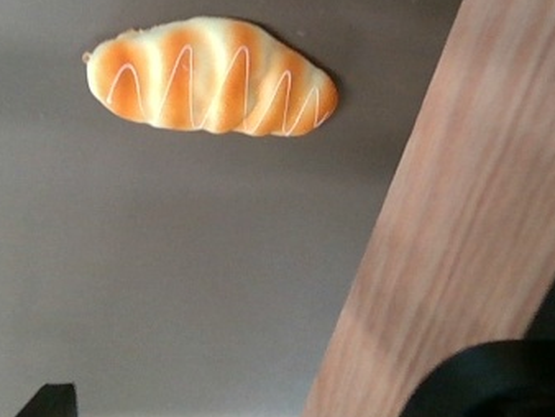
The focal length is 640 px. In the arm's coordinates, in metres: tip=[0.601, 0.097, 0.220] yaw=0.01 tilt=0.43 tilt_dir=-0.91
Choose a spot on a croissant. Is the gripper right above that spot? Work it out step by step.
Croissant: pixel (217, 74)
Where the gripper would land: (180, 89)
Offset right in the image: about 0.019 m
Offset up in the image: about 0.006 m
Image right, in the arm's axes = (cos(yaw), sin(yaw)) = (cos(0.01), sin(0.01)) = (1.000, 0.010)
Image up, in the arm's axes = (-sin(yaw), cos(yaw)) = (-0.010, 1.000)
Move = offset right * image right + offset up * image up = 0.019 * (1.000, 0.010) + 0.006 * (-0.010, 1.000) = (0.019, 0.006) m
Goal = tip + move = (0.601, 0.097) + (0.019, 0.006) = (0.620, 0.103) m
Length of the move = sqrt(0.019^2 + 0.006^2) = 0.01992 m
Lined up (within 0.02 m)? 0.01992 < 0.02, so yes
